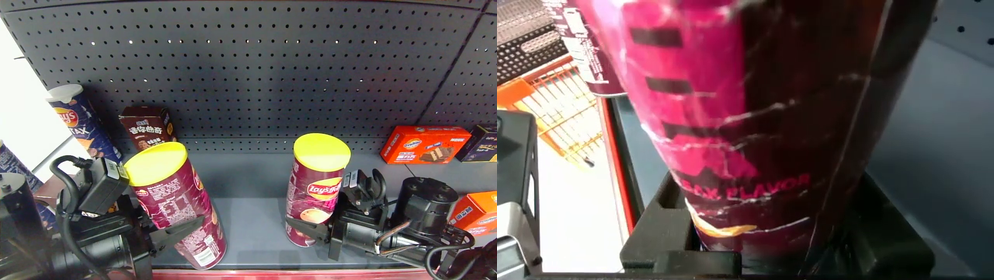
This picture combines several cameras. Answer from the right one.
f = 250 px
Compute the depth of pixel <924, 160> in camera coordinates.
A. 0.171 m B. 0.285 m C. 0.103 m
A
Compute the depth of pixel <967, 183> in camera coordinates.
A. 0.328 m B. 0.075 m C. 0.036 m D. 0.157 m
D
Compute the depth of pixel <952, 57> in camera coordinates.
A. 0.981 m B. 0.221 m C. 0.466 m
B
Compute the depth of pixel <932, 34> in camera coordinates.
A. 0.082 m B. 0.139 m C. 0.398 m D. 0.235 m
D
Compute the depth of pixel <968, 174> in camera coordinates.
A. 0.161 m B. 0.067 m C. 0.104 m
A
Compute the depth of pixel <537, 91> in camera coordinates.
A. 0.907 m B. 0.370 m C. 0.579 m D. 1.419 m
C
